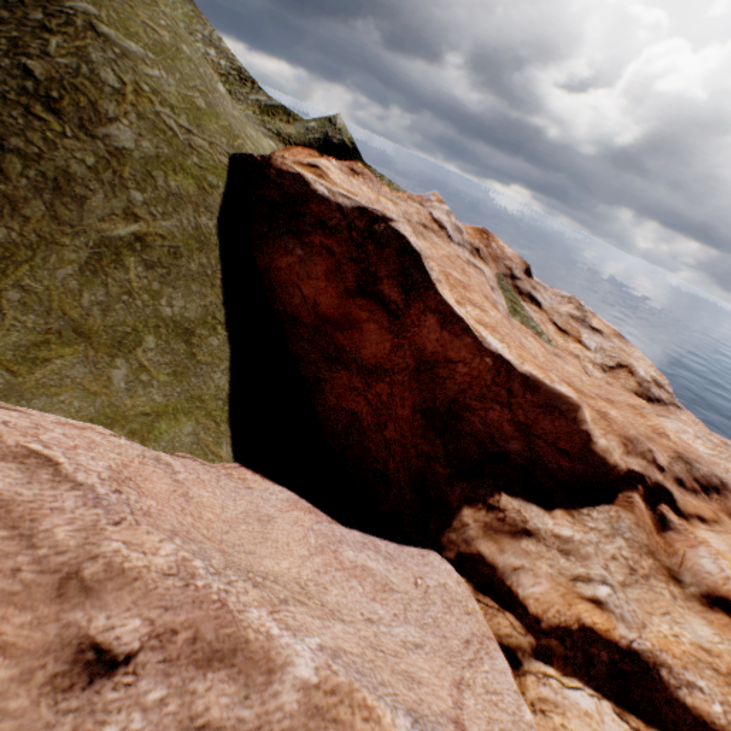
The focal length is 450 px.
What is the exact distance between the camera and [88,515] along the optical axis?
10.7 meters

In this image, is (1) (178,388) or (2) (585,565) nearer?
(1) (178,388)

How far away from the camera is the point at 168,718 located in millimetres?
8414

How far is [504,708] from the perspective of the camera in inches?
512

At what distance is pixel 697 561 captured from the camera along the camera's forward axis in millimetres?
22521

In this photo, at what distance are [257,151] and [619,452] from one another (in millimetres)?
25413

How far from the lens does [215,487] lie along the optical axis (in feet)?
50.9

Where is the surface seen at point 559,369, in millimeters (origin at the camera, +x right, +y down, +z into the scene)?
(12418, 289, 29932)

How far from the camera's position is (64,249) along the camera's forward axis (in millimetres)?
16176

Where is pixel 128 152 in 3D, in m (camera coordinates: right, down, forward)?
(-10.03, -8.98, 18.77)

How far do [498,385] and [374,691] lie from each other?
13.7m

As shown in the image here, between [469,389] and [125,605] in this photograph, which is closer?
[125,605]

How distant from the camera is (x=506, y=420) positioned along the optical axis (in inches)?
847

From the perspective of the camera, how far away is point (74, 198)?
668 inches

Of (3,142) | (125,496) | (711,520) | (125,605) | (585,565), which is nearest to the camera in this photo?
(125,605)

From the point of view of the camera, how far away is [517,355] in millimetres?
21527

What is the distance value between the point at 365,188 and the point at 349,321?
1129cm

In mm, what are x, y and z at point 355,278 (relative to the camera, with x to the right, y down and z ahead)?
(-521, -4058, 21392)

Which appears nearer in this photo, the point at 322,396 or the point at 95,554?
the point at 95,554

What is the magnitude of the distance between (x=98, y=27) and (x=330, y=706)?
88.8ft

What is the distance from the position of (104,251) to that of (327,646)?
15783 mm

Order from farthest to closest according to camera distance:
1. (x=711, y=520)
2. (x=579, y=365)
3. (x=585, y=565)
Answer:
1. (x=579, y=365)
2. (x=711, y=520)
3. (x=585, y=565)

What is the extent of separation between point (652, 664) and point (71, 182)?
91.8 feet
